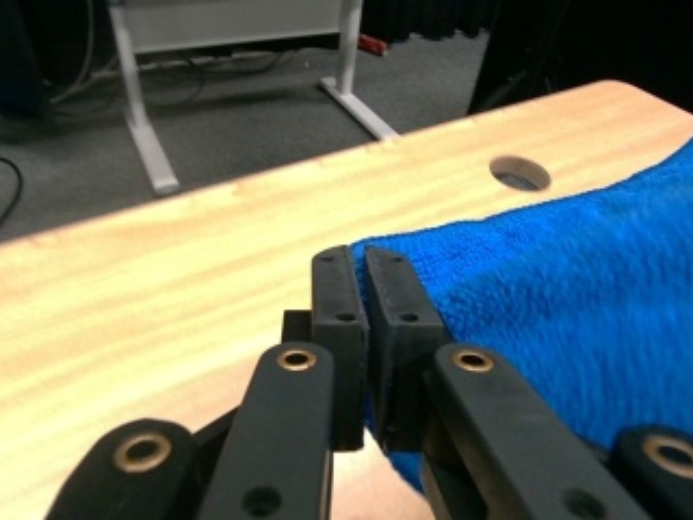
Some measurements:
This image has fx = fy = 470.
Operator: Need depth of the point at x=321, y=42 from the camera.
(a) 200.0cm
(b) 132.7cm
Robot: (a) 200.0cm
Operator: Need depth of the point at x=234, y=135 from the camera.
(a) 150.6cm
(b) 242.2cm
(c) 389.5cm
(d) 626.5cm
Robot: (a) 150.6cm
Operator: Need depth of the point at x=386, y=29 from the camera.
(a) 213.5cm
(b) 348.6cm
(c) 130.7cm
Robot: (a) 213.5cm
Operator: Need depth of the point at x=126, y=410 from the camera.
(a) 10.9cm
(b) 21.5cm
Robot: (b) 21.5cm
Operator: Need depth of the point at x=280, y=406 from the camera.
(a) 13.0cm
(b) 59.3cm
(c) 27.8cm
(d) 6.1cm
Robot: (d) 6.1cm
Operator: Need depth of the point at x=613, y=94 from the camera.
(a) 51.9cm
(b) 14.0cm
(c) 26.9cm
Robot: (a) 51.9cm
